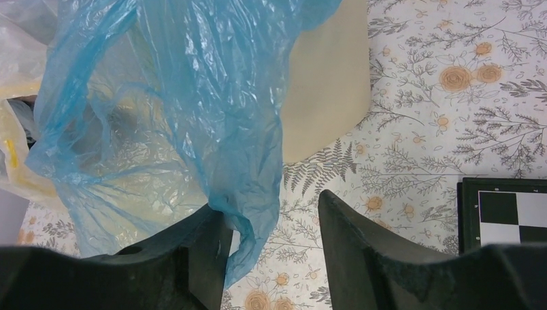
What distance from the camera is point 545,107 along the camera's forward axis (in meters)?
0.361

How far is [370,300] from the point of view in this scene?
67 mm

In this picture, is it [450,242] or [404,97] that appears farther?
[404,97]

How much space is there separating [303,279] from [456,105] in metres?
0.323

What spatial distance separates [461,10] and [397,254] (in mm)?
501

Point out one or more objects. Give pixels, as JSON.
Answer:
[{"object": "bag", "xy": [211, 109]}, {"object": "bin wall", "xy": [326, 82]}]

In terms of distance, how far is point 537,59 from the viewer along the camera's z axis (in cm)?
37.9

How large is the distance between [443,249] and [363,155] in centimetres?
15.9

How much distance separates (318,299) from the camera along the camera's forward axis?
402 mm

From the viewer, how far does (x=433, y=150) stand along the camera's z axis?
39.7 centimetres

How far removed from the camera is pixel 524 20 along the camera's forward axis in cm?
39.7

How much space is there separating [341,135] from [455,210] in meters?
0.180

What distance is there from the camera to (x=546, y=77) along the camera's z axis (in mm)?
370

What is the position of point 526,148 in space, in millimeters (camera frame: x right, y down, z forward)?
(315, -8, 358)

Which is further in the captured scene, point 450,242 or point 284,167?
point 284,167

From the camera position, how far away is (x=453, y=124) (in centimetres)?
39.6

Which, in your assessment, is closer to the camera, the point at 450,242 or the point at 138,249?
the point at 138,249

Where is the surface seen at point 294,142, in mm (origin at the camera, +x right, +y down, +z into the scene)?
(27, -16, 369)
